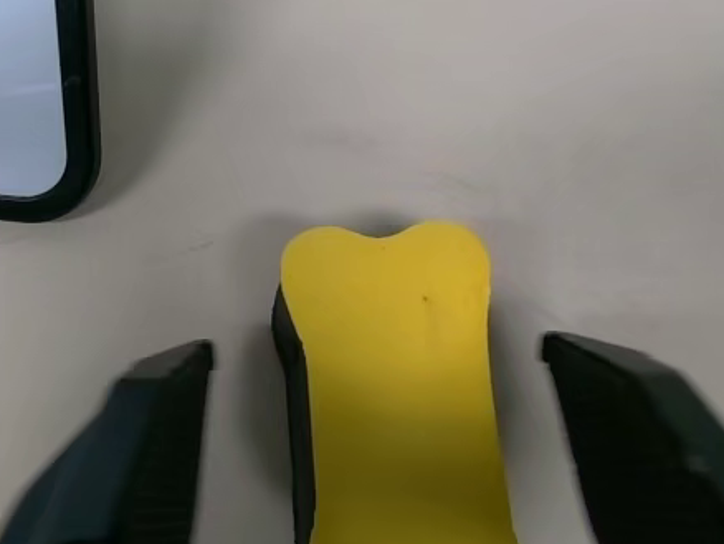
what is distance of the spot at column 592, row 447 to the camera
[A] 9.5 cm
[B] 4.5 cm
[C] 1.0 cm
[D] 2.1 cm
[A] 9.5 cm
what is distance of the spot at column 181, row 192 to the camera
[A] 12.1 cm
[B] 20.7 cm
[A] 12.1 cm
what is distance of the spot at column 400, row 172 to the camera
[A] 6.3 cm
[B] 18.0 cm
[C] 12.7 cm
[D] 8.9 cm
[C] 12.7 cm
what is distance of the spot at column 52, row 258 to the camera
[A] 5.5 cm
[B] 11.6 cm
[B] 11.6 cm
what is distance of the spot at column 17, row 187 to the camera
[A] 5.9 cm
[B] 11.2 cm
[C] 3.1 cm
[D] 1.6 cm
[B] 11.2 cm
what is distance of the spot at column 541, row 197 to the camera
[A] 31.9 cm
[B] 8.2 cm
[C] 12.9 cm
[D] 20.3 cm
[C] 12.9 cm
